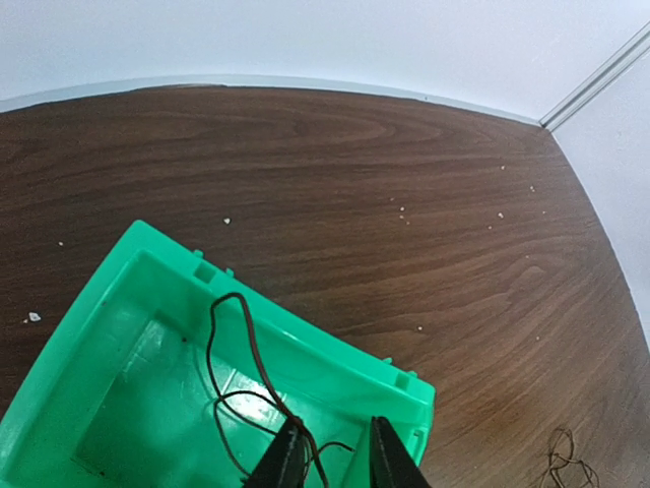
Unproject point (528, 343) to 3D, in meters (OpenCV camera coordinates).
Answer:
(0.185, 0.084, 0.281)

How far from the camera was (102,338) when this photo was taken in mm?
111

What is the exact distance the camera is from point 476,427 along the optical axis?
0.224m

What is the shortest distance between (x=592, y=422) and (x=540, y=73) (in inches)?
19.83

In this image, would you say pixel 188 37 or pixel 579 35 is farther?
pixel 579 35

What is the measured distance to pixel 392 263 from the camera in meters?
0.255

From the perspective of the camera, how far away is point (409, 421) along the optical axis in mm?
158

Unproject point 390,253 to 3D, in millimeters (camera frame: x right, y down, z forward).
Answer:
(43, -1, 257)

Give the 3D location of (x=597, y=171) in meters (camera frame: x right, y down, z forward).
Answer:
(0.511, -0.160, 0.512)

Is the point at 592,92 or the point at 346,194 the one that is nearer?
the point at 346,194

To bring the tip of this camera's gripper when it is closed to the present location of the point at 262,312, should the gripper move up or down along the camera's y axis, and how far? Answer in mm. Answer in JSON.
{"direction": "up", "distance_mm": 32}

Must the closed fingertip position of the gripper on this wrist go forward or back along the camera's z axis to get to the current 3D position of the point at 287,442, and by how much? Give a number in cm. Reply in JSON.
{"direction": "back", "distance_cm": 1.8}

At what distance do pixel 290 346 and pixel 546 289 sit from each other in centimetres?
32.1

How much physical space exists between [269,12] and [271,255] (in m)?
0.208

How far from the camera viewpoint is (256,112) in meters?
0.265

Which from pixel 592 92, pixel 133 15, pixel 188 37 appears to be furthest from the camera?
pixel 592 92

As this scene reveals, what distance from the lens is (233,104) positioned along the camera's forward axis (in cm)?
25.9

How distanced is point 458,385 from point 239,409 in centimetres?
15.9

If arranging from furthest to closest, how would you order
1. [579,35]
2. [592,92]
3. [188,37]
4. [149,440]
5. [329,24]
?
1. [592,92]
2. [579,35]
3. [329,24]
4. [188,37]
5. [149,440]

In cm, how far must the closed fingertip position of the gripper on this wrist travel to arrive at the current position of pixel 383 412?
7.6

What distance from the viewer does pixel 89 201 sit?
0.182 metres

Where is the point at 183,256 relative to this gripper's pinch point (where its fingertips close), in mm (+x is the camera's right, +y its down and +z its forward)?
(-56, -52, 25)

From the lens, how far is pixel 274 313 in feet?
0.407

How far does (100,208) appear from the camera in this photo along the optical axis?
18.3 centimetres

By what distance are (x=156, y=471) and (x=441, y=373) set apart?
19.7 cm

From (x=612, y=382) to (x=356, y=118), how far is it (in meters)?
0.456
